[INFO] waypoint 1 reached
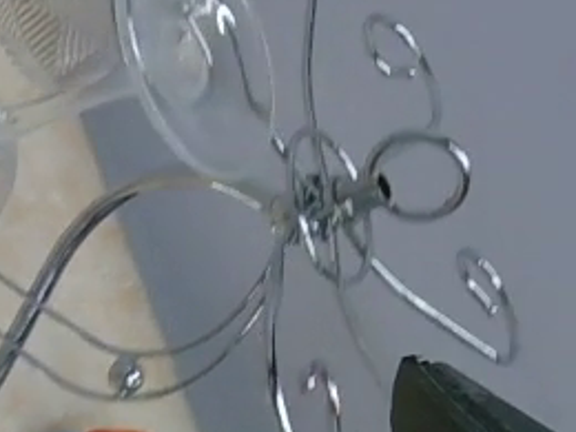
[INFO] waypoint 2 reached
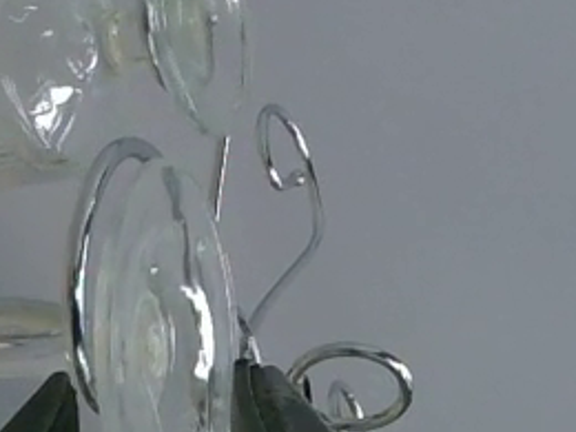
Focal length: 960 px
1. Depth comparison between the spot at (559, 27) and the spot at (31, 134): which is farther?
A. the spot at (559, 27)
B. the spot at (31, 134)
A
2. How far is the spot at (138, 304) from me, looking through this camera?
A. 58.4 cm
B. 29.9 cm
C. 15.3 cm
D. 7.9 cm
C
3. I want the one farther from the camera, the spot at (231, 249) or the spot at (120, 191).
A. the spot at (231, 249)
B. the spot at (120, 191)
A
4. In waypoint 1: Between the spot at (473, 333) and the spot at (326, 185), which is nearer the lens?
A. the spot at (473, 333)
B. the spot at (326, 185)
B
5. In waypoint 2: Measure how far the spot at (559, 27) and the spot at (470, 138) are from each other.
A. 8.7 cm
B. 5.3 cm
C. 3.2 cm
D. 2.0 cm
A
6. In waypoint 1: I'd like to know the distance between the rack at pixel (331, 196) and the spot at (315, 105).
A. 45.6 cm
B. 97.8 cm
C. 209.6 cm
A
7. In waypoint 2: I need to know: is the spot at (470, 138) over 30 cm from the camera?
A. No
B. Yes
B
